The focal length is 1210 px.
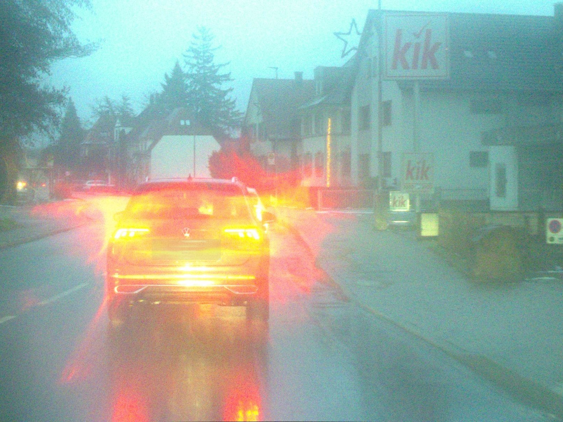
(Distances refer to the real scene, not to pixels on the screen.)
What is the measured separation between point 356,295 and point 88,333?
217 inches

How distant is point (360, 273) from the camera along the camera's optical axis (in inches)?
785

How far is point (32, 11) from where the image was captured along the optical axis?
89.0ft

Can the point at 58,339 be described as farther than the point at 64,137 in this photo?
No

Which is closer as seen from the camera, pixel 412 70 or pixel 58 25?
pixel 58 25

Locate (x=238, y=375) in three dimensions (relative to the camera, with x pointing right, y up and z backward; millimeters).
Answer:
(-444, -1699, -12515)

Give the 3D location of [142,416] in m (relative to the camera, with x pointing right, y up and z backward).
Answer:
(-1.43, -2.11, -12.40)

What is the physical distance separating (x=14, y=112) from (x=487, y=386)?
27915 millimetres

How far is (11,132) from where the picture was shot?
41.9m

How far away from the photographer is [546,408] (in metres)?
8.38

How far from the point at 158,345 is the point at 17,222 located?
2753 centimetres

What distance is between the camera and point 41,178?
78.8 meters

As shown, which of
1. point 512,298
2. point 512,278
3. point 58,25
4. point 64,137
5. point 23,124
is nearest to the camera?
point 512,298

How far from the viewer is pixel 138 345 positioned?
487 inches

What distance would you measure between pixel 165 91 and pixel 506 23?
59.0 m

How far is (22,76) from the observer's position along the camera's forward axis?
1298 inches

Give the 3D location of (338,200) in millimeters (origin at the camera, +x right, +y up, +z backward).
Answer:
(2999, 532, -63196)

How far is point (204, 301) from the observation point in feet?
40.8

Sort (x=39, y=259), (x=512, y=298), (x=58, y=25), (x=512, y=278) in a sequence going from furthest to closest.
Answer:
1. (x=58, y=25)
2. (x=512, y=278)
3. (x=512, y=298)
4. (x=39, y=259)

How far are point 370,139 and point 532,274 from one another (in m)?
54.0

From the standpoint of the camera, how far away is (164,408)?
12.4 metres

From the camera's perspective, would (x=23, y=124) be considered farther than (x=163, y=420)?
Yes

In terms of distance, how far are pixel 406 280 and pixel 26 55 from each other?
14885 millimetres
